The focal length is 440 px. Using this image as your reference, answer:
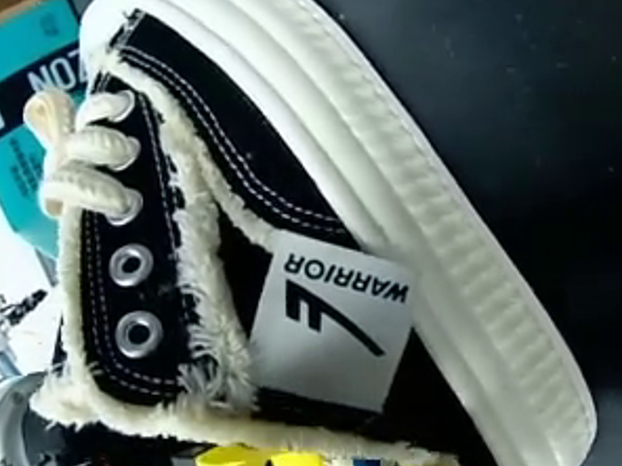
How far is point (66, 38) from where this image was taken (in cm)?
36.7

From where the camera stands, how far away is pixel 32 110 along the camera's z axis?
0.14 m

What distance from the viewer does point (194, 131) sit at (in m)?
0.12

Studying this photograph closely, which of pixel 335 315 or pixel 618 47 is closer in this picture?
pixel 618 47

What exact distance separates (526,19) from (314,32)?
0.06 meters

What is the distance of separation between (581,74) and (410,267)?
0.06 meters

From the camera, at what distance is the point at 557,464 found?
0.10 meters

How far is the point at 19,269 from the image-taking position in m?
2.30

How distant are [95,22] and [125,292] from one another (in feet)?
0.35

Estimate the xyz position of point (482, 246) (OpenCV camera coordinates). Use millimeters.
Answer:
(45, 3, 111)

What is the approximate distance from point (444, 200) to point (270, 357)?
0.201 feet

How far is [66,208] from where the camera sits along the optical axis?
109 mm

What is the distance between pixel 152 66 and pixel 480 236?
0.345ft

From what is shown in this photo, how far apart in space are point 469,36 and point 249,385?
92mm

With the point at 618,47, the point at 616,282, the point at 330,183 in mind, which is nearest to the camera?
the point at 618,47

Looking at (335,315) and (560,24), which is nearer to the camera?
(560,24)

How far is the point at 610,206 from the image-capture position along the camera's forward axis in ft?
0.25

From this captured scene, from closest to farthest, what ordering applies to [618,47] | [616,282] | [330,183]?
[618,47] < [616,282] < [330,183]

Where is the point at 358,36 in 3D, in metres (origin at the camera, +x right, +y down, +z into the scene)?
(0.013, -0.055, 0.114)

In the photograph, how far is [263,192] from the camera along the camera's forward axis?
110 mm

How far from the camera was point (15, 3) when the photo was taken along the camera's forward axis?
130.5 centimetres

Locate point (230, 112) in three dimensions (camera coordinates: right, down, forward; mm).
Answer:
(-22, -33, 115)

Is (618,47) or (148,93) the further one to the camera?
(148,93)
